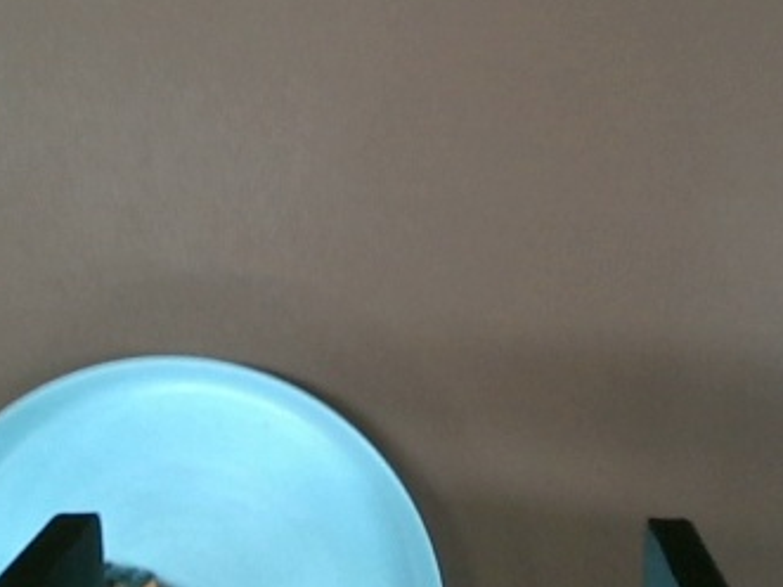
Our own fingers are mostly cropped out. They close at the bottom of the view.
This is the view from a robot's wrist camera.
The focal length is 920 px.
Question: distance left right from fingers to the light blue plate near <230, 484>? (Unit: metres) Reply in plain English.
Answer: The lateral offset of the light blue plate near <230, 484> from the gripper fingertips is 0.061 metres left.

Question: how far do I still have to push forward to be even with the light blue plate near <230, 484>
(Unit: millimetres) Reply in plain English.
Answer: Looking down the gripper's axis, the fingertips are behind the light blue plate near <230, 484> by 155 millimetres.

